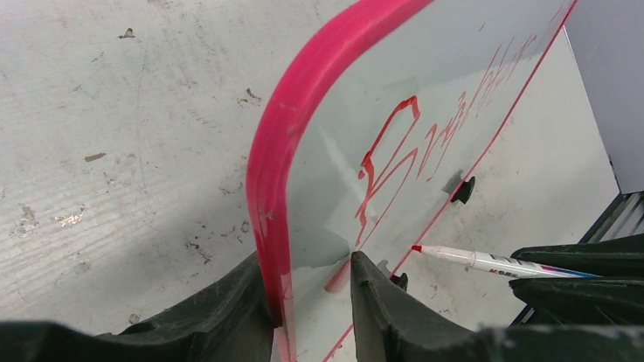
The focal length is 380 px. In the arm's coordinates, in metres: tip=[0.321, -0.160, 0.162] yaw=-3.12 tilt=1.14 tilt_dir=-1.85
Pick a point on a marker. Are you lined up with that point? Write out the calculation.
Marker: pixel (502, 266)
Spot straight below the gripper: (311, 257)
Gap right in the picture ≈ 0.115 m
Gap up in the picture ≈ -0.001 m
Picture right, in the arm's axes = (cos(yaw), sin(yaw)) = (cos(-3.12), sin(-3.12)) = (-1.000, -0.022)
Picture up, in the arm's axes = (-sin(yaw), cos(yaw)) = (0.022, -1.000)
Move = gap right × picture right + gap up × picture up = 0.115 × (-1.000, -0.022) + (-0.001) × (0.022, -1.000) = (-0.115, -0.002) m
New position = tip + move = (0.321, -0.160) + (-0.115, -0.002) = (0.206, -0.162) m
Distance to move = √((-0.115)² + (-0.002)²) = 0.115 m
Lined up (within 0.02 m)? 0.115 ≥ 0.02, so no
